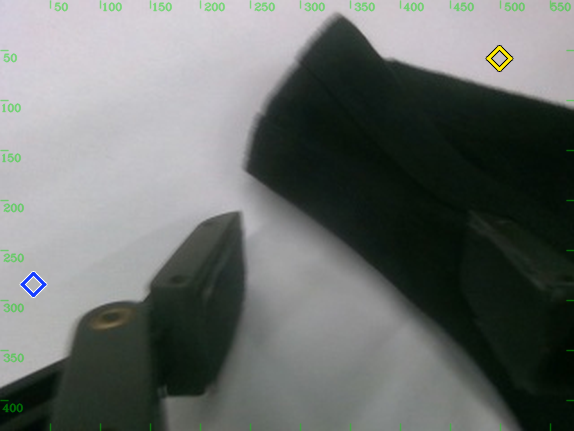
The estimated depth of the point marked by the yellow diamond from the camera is 16.6 cm.
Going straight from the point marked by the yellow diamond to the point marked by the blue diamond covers 19.3 cm.
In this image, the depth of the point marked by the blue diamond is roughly 10.6 cm.
